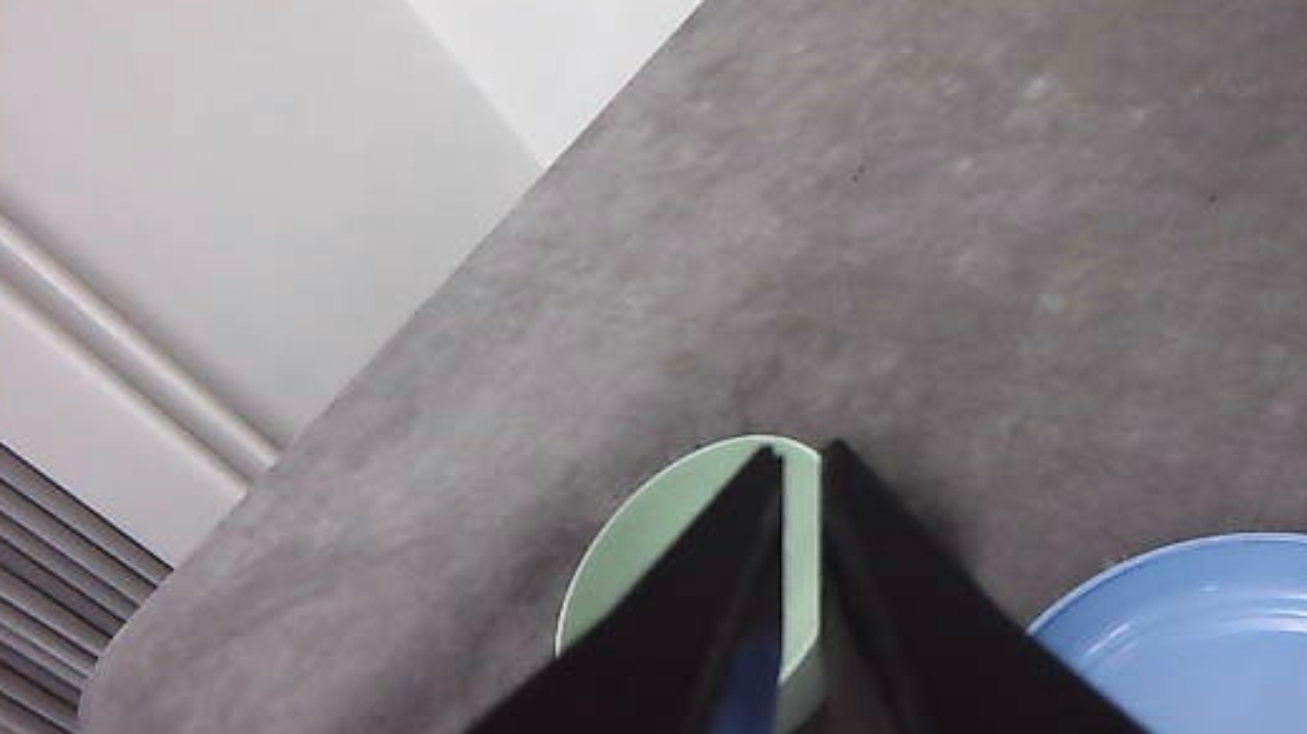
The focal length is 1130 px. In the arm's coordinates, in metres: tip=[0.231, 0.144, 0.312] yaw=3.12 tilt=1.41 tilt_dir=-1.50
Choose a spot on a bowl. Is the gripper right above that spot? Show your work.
Bowl: pixel (637, 544)
Spot straight below the gripper: below the picture
Offset right in the picture ≈ -0.228 m
Offset up in the picture ≈ 0.282 m
Picture right, in the arm's axes = (cos(yaw), sin(yaw)) = (cos(3.12), sin(3.12)) = (-1.000, 0.022)
Picture up, in the arm's axes = (-sin(yaw), cos(yaw)) = (-0.022, -1.000)
Move = offset right × picture right + offset up × picture up = -0.228 × (-1.000, 0.022) + 0.282 × (-0.022, -1.000) = (0.222, -0.287) m
Goal = tip + move = (0.231, 0.144) + (0.222, -0.287) = (0.453, -0.143) m
Distance to move = √(0.222² + (-0.287)²) = 0.363 m
Lined up (within 0.02 m)? 0.363 ≥ 0.02, so no
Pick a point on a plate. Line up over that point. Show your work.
Plate: pixel (1303, 667)
Spot straight below the gripper: below the picture
Offset right in the picture ≈ 0.028 m
Offset up in the picture ≈ 0.149 m
Picture right, in the arm's axes = (cos(yaw), sin(yaw)) = (cos(3.12), sin(3.12)) = (-1.000, 0.022)
Picture up, in the arm's axes = (-sin(yaw), cos(yaw)) = (-0.022, -1.000)
Move = offset right × picture right + offset up × picture up = 0.028 × (-1.000, 0.022) + 0.149 × (-0.022, -1.000) = (-0.031, -0.148) m
Goal = tip + move = (0.231, 0.144) + (-0.031, -0.148) = (0.200, -0.004) m
Distance to move = √((-0.031)² + (-0.148)²) = 0.151 m
Lined up already (within 0.02 m)? 0.151 ≥ 0.02, so no
